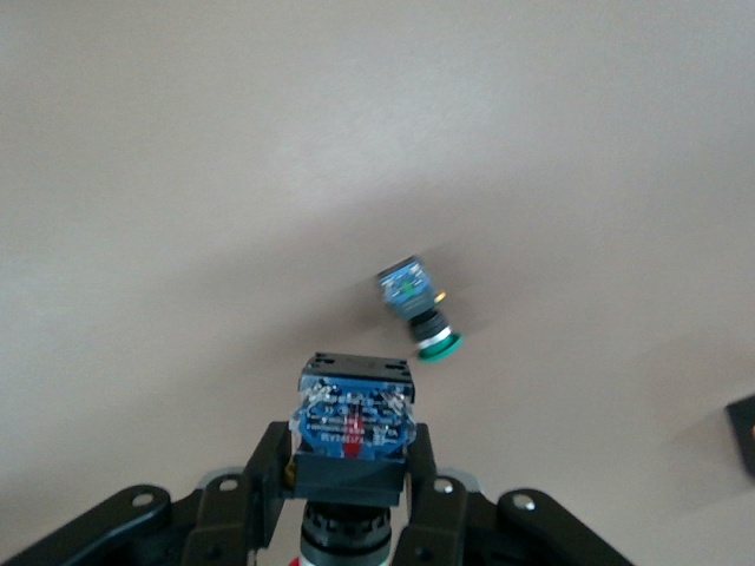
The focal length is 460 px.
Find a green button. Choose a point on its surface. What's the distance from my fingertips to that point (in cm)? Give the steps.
Where the fingertips would meet: at (350, 451), depth ~ 16.4 cm
Green button: at (417, 307), depth ~ 34.1 cm
Forward = object depth - fingertip depth = 34.1 - 16.4 = 17.7 cm
Right of the fingertips ~ 3.8 cm
Down from the fingertips ~ -4.3 cm
Total distance = sqrt(forward**2 + right**2 + down**2) = sqrt(17.7**2 + 3.8**2 + (-4.3)**2) = 18.6 cm
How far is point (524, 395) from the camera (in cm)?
39.0
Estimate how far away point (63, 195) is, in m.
0.35
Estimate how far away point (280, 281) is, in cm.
36.4
